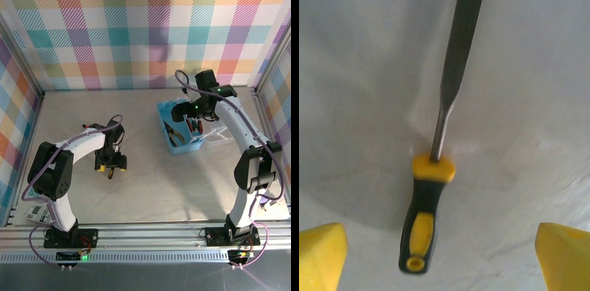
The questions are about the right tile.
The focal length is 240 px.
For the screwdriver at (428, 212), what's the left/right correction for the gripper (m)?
0.005 m left
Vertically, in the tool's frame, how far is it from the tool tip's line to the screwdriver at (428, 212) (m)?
0.005 m up
